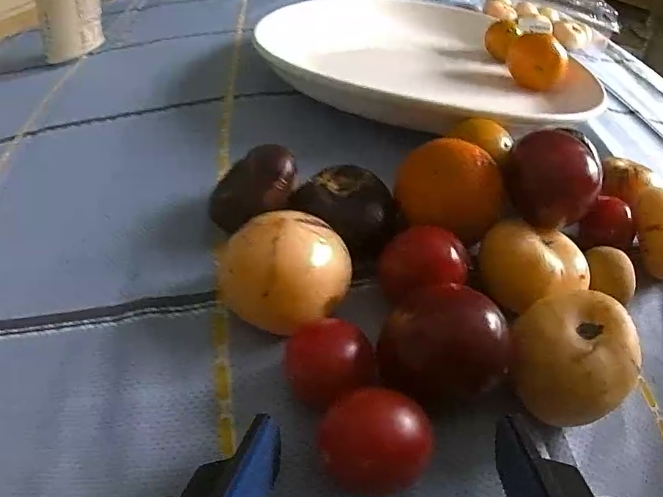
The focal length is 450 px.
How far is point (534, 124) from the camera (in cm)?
21.7
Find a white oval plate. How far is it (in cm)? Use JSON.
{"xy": [387, 52], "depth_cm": 32.4}
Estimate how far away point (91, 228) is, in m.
0.175
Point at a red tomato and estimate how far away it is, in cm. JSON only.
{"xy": [376, 438], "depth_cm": 11.0}
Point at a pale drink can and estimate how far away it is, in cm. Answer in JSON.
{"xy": [69, 17], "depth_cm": 26.5}
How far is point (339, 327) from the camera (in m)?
0.135
